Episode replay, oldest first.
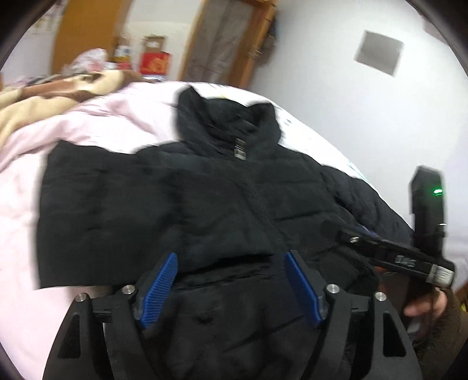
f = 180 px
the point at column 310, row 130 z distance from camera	68.5cm
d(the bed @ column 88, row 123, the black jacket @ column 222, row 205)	43.7cm
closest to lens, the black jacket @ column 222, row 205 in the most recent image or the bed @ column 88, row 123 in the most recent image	the black jacket
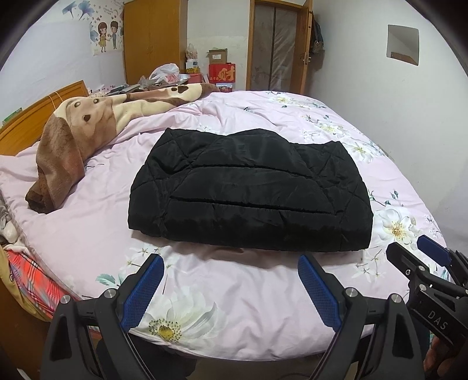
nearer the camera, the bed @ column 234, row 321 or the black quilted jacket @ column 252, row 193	the bed
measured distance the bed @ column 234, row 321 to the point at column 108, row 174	59.4cm
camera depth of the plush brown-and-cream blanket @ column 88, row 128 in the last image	50.2cm
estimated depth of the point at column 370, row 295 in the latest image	23.3cm
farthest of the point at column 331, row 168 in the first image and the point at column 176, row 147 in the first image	the point at column 331, row 168 in the first image
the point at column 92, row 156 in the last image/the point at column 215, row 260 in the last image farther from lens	the point at column 92, row 156 in the last image
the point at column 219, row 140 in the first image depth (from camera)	36.0cm
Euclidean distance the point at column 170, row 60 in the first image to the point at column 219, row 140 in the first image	240.6cm
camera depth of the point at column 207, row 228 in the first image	20.7cm
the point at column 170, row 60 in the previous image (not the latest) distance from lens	174.3cm
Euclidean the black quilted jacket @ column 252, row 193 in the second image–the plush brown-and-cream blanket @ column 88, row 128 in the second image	70.4cm
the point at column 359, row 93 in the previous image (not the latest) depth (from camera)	91.5cm
